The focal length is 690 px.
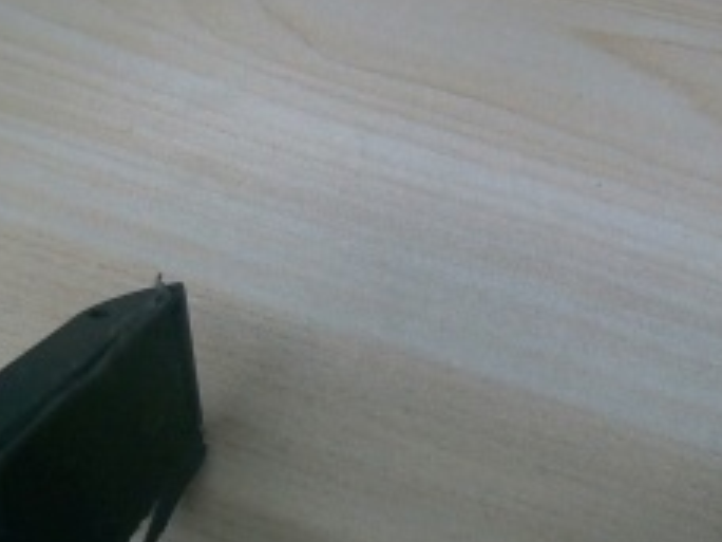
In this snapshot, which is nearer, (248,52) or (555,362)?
(555,362)

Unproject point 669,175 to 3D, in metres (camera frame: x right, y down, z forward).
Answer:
(0.052, -0.016, 0.109)

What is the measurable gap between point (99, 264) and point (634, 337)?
0.09 m

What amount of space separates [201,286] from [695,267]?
0.08m

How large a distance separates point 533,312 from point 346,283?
0.03 metres

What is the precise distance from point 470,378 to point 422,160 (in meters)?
0.04

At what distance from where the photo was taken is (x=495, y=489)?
92 mm

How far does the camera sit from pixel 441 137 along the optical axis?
0.12 m

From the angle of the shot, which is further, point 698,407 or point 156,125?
point 156,125

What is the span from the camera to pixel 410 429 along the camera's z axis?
0.10m

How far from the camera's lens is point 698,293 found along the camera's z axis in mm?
99

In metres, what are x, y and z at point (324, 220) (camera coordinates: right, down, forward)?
(-0.005, -0.008, 0.115)

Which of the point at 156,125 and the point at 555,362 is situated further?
the point at 156,125

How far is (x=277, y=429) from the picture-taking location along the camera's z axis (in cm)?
10.0

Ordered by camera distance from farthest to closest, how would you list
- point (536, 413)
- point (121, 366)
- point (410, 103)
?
point (410, 103), point (536, 413), point (121, 366)

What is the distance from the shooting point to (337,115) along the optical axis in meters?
0.12

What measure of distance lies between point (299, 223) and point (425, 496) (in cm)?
4.8

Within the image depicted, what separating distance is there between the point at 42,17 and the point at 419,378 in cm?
10.5

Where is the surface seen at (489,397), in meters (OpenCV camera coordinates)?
(0.019, 0.018, 0.098)

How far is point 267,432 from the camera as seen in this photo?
3.96 inches

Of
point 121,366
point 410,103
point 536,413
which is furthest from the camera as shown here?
point 410,103

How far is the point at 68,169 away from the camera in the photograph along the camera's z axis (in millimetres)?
126

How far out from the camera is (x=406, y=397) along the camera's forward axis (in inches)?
3.92
